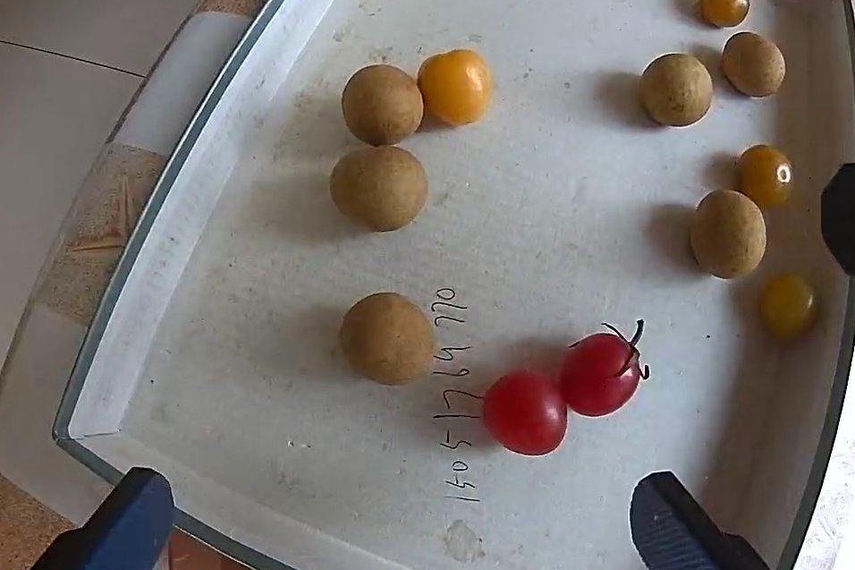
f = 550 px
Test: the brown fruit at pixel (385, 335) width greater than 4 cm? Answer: No
